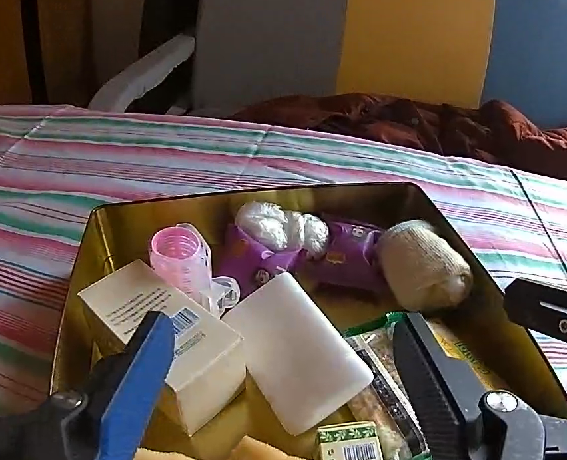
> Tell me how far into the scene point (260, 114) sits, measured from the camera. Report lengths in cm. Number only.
75.4
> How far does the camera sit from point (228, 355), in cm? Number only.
20.3
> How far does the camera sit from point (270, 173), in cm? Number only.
43.9
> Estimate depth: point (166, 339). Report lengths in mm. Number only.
113
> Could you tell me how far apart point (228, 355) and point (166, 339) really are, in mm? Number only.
96
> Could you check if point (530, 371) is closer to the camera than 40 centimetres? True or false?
True.
